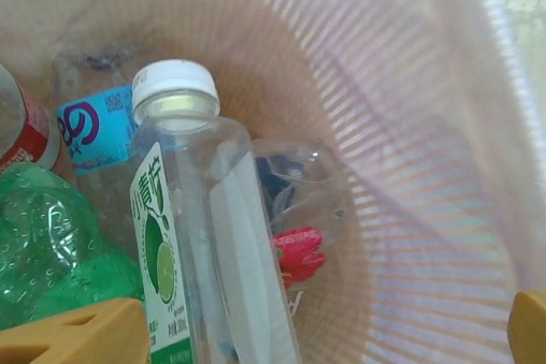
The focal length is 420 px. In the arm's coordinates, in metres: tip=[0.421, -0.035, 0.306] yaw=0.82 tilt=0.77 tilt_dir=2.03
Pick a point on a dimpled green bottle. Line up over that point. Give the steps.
Dimpled green bottle: at (29, 253)
Where the gripper would land: (262, 293)
Error right in the image: about -0.083 m
Error up in the image: about 0.014 m
Image right, in the arm's axes = (cos(yaw), sin(yaw)) = (cos(0.82), sin(0.82)) = (0.682, 0.731)
Image up, in the arm's axes = (-sin(yaw), cos(yaw)) = (-0.731, 0.682)
Move = error right * image right + error up * image up = -0.083 * (0.682, 0.731) + 0.014 * (-0.731, 0.682) = (-0.067, -0.051) m
Goal = tip + move = (0.421, -0.035) + (-0.067, -0.051) = (0.354, -0.086) m
Distance to move = sqrt((-0.067)^2 + (-0.051)^2) = 0.084 m
Lined up before the move (within 0.02 m)? 0.084 >= 0.02, so no
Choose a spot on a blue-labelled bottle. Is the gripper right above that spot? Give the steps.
Blue-labelled bottle: at (94, 125)
Where the gripper would land: (262, 293)
Error right in the image: about -0.079 m
Error up in the image: about 0.080 m
Image right, in the arm's axes = (cos(yaw), sin(yaw)) = (cos(0.82), sin(0.82)) = (0.682, 0.731)
Image up, in the arm's axes = (-sin(yaw), cos(yaw)) = (-0.731, 0.682)
Move = error right * image right + error up * image up = -0.079 * (0.682, 0.731) + 0.080 * (-0.731, 0.682) = (-0.112, -0.003) m
Goal = tip + move = (0.421, -0.035) + (-0.112, -0.003) = (0.309, -0.038) m
Distance to move = sqrt((-0.112)^2 + (-0.003)^2) = 0.112 m
Lined up (within 0.02 m)? 0.112 >= 0.02, so no
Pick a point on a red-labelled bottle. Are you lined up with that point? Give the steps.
Red-labelled bottle: at (2, 125)
Where the gripper would land: (262, 293)
Error right in the image: about -0.112 m
Error up in the image: about 0.070 m
Image right, in the arm's axes = (cos(yaw), sin(yaw)) = (cos(0.82), sin(0.82)) = (0.682, 0.731)
Image up, in the arm's axes = (-sin(yaw), cos(yaw)) = (-0.731, 0.682)
Move = error right * image right + error up * image up = -0.112 * (0.682, 0.731) + 0.070 * (-0.731, 0.682) = (-0.128, -0.034) m
Goal = tip + move = (0.421, -0.035) + (-0.128, -0.034) = (0.293, -0.069) m
Distance to move = sqrt((-0.128)^2 + (-0.034)^2) = 0.132 m
Lined up (within 0.02 m)? 0.132 >= 0.02, so no
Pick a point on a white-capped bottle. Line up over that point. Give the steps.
White-capped bottle: at (196, 270)
Where the gripper would land: (262, 293)
Error right in the image: about -0.026 m
Error up in the image: about 0.009 m
Image right, in the arm's axes = (cos(yaw), sin(yaw)) = (cos(0.82), sin(0.82)) = (0.682, 0.731)
Image up, in the arm's axes = (-sin(yaw), cos(yaw)) = (-0.731, 0.682)
Move = error right * image right + error up * image up = -0.026 * (0.682, 0.731) + 0.009 * (-0.731, 0.682) = (-0.024, -0.013) m
Goal = tip + move = (0.421, -0.035) + (-0.024, -0.013) = (0.397, -0.048) m
Distance to move = sqrt((-0.024)^2 + (-0.013)^2) = 0.027 m
Lined up before the move (within 0.02 m)? 0.027 >= 0.02, so no
